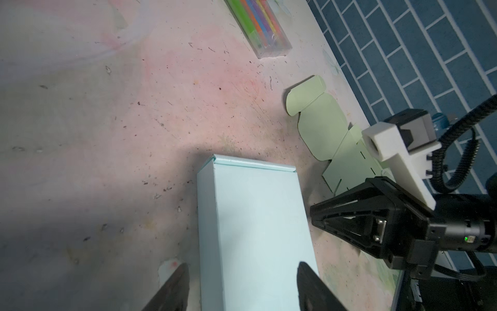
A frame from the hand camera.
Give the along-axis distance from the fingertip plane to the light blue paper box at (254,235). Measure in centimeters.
4.3 cm

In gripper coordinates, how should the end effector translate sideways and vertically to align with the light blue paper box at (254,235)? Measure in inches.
0.5 in right, then 0.8 in down

